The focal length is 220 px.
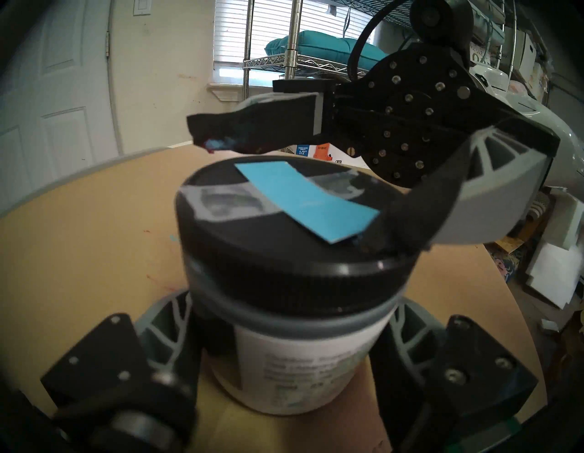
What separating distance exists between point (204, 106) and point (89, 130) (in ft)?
1.649

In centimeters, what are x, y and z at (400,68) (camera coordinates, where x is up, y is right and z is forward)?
(9.0, 6.2, 11.3)

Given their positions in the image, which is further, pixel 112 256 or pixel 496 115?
pixel 112 256

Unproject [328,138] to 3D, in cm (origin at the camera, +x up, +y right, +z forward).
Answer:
(5.9, 2.5, 14.9)

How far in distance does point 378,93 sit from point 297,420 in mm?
173

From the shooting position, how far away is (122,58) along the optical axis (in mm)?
671

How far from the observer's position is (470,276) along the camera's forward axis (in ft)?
0.553

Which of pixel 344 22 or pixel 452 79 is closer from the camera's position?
pixel 452 79

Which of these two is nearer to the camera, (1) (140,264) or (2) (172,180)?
(1) (140,264)

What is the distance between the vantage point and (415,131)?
0.118m

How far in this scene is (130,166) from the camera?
0.271m

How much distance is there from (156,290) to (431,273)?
0.195m

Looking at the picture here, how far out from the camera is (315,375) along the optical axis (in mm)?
61

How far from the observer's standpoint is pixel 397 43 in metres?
1.138

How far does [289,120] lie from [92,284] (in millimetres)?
151

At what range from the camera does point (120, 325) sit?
6.3cm

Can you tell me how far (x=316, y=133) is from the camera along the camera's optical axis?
0.455 ft
